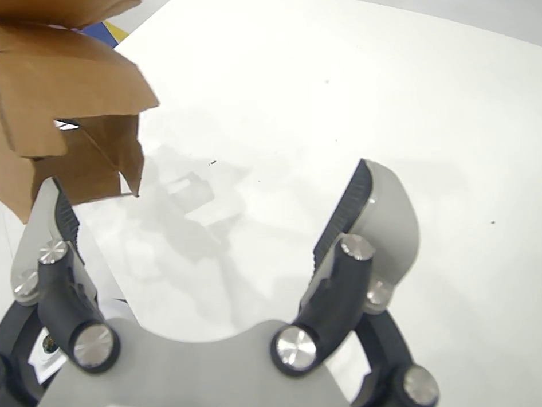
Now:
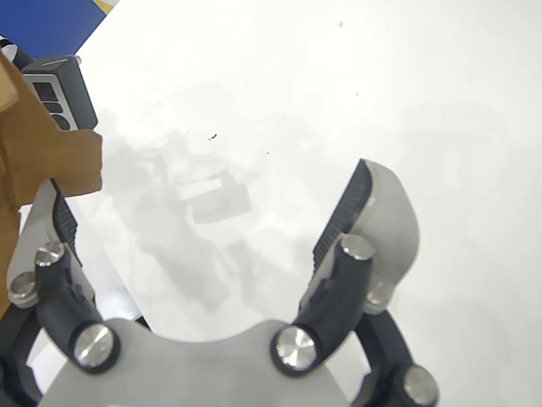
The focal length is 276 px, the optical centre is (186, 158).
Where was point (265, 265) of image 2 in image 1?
[252, 276]
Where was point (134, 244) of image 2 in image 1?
[133, 251]
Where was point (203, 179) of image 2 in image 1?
[202, 197]
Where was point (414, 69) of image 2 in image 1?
[385, 123]
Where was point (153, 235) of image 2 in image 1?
[152, 244]
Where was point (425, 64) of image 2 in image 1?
[394, 121]
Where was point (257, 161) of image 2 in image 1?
[251, 187]
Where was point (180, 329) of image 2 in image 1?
[171, 330]
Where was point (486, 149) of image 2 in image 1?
[438, 193]
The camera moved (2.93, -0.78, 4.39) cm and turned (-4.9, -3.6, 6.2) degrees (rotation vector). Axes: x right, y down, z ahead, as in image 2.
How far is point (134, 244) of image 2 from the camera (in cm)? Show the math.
Match in image 1: (133, 251)
Lens distortion: small
With the camera's turn undone = (133, 251) rotated by (4.9, 3.6, -6.2) degrees = (161, 229)
Shift in x = 161 - 134 = 27 px
Pixels from centre = 161 - 186 = -25 px
Depth = (focal length * move right - pixels from centre * move ahead) / shift = (276 * 2.93 - (-25) * 4.39) / 27 = (808.68 - (-109.75)) / 27 = 918.43 / 27 = 34.0 cm
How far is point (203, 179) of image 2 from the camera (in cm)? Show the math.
Match in image 1: (202, 197)
Lens distortion: small
With the camera's turn undone = (202, 197) rotated by (4.9, 3.6, -6.2) degrees = (222, 170)
Shift in x = 222 - 203 = 19 px
Pixels from centre = 222 - 186 = 36 px
Depth = (focal length * move right - pixels from centre * move ahead) / shift = (276 * 2.93 - 36 * 4.39) / 19 = (808.68 - 158.04) / 19 = 650.64 / 19 = 34.2 cm
